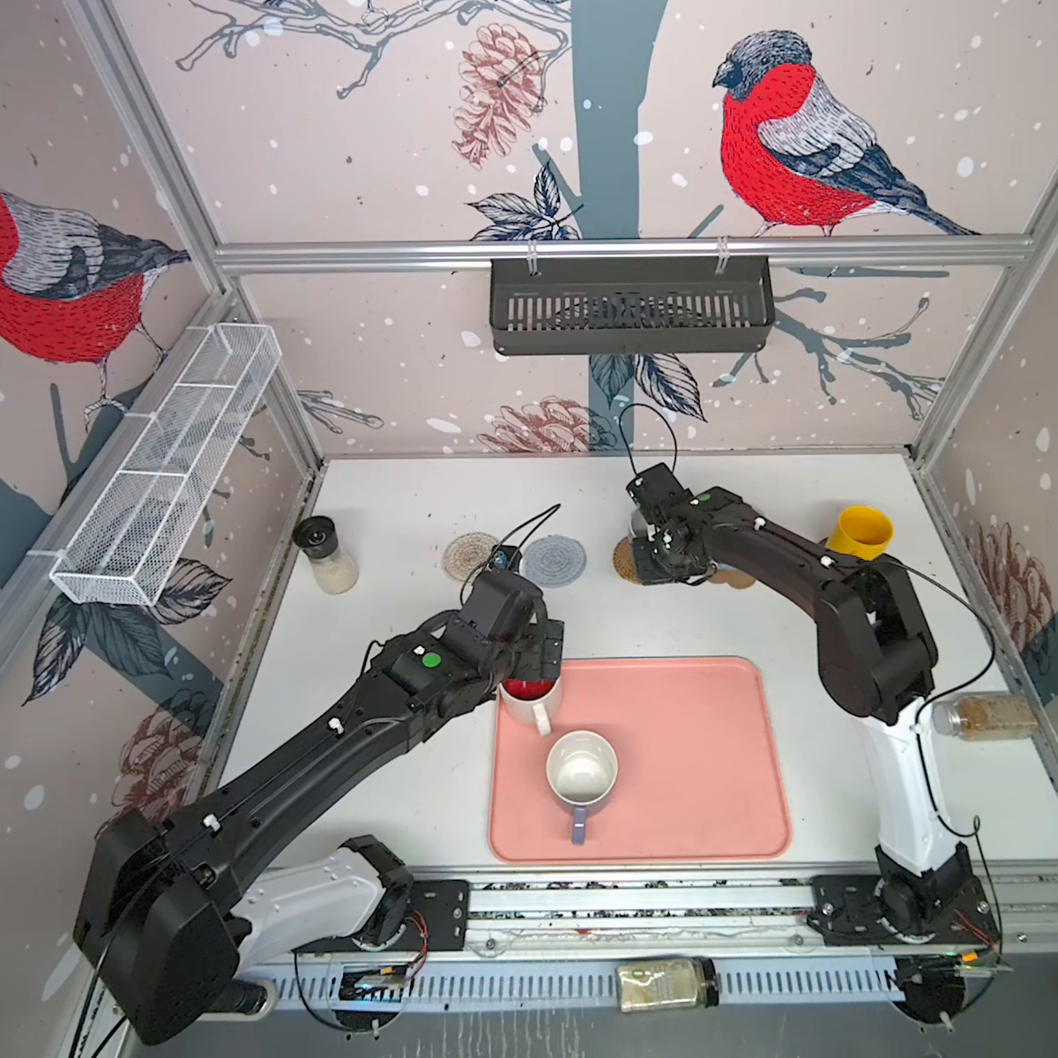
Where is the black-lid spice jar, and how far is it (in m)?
(316, 537), 0.974 m
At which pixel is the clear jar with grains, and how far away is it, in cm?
(994, 716), 85.0 cm
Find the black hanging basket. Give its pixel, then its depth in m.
(627, 308), 1.073 m
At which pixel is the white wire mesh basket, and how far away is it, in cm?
(234, 362), 93.8 cm
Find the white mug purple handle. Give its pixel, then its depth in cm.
(581, 769), 84.6 cm
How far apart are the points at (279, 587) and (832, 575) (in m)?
0.917
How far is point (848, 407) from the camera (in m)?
1.208
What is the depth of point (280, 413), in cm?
116.7
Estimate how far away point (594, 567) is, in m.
1.071
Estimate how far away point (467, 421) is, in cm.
122.0
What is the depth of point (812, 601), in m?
0.584
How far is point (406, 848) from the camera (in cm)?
80.5
